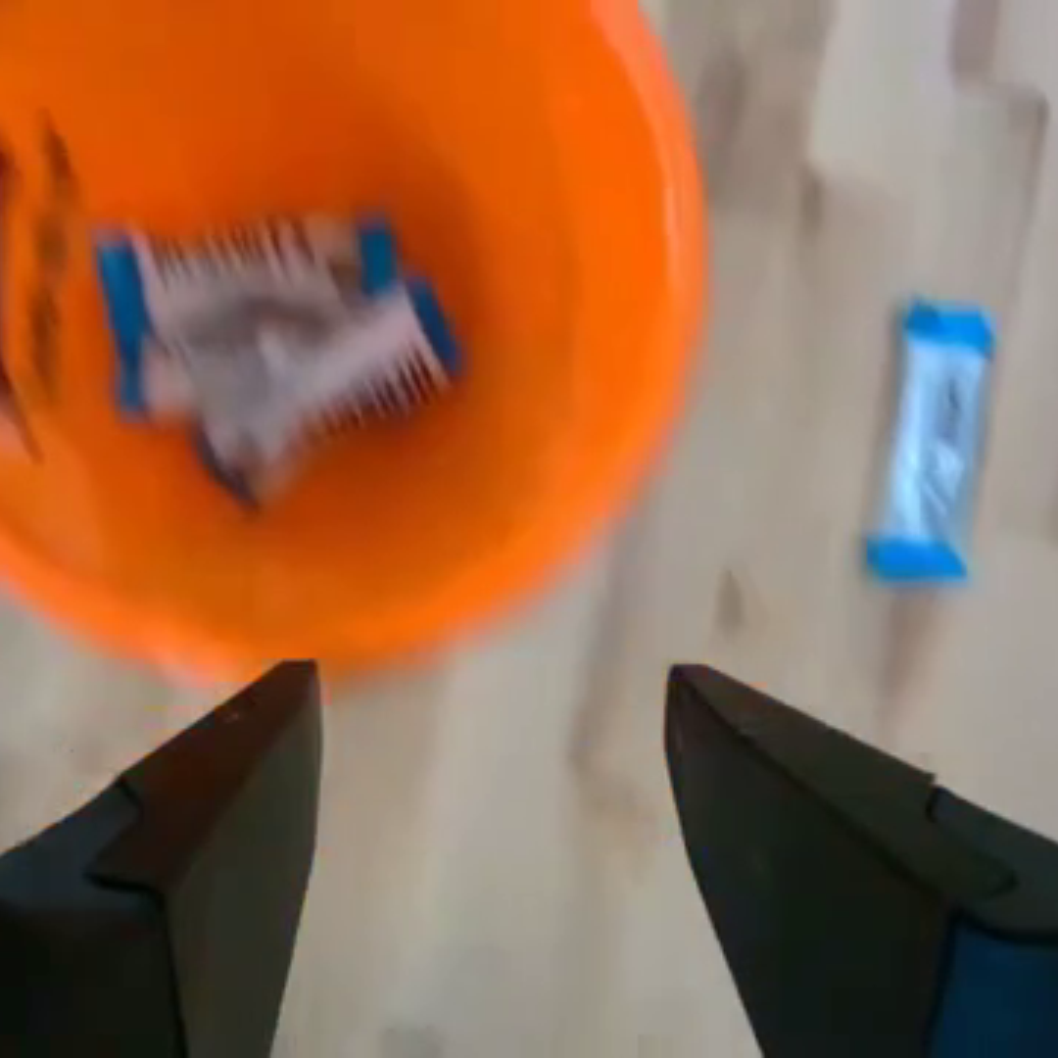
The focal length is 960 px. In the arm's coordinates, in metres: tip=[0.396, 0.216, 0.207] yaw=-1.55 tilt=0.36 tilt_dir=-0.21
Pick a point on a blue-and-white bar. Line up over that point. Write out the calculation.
Blue-and-white bar: at (263, 333)
Where the gripper would land: (433, 636)
Gap right in the picture: about -0.039 m
Gap up in the picture: about 0.081 m
Picture right, in the arm's axes = (cos(yaw), sin(yaw)) = (cos(-1.55), sin(-1.55)) = (0.021, -1.000)
Picture up, in the arm's axes = (-sin(yaw), cos(yaw)) = (1.000, 0.021)
Move = gap right * picture right + gap up * picture up = -0.039 * (0.021, -1.000) + 0.081 * (1.000, 0.021) = (0.080, 0.041) m
Goal = tip + move = (0.396, 0.216) + (0.080, 0.041) = (0.476, 0.257) m
Distance to move = sqrt(0.080^2 + 0.041^2) = 0.090 m
Lined up to begin with (within 0.02 m)? 0.090 >= 0.02, so no
